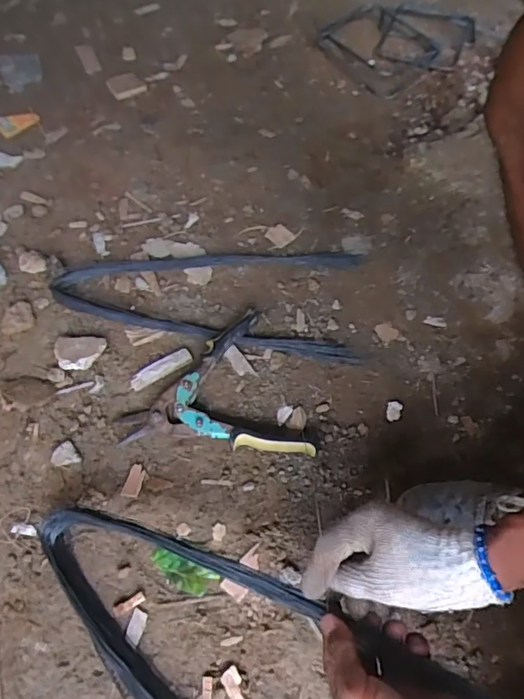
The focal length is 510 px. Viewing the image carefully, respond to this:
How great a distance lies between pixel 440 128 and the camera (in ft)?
3.16

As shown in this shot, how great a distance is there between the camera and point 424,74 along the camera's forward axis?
1115mm

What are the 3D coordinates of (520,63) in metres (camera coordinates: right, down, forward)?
(0.176, -0.195, 0.349)

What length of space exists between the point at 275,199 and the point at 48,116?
1.838 ft

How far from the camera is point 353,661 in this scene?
379mm

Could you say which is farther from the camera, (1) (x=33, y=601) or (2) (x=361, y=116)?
(2) (x=361, y=116)

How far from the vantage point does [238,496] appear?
588 mm

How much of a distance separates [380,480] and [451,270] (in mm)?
332

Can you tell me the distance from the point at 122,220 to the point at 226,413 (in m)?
0.43

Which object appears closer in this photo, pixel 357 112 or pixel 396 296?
pixel 396 296

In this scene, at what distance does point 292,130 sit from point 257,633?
879 millimetres

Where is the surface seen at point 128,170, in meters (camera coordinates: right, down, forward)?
(-0.243, -0.324, 0.931)

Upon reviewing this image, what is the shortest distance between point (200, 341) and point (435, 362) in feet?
1.04

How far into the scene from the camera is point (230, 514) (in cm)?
57.4

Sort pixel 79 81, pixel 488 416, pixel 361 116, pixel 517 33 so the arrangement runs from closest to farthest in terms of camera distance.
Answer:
pixel 517 33, pixel 488 416, pixel 361 116, pixel 79 81

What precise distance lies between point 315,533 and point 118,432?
0.26 meters

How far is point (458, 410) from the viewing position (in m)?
0.64

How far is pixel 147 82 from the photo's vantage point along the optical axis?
3.771 ft

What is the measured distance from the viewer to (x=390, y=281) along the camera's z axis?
0.77 metres

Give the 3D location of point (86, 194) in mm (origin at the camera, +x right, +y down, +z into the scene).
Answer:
(-311, -275, 912)

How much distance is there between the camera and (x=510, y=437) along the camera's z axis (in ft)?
2.00

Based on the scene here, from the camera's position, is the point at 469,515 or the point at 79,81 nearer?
the point at 469,515

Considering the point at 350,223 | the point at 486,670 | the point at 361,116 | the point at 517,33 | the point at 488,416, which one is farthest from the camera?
the point at 361,116
